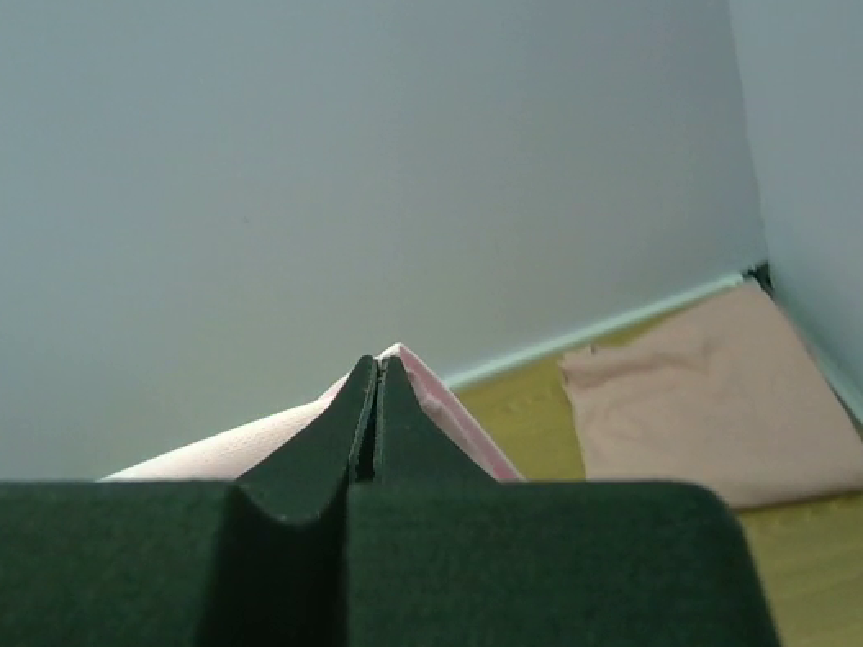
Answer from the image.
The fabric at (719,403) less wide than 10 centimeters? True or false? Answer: False.
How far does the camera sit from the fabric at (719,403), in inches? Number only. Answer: 24.8
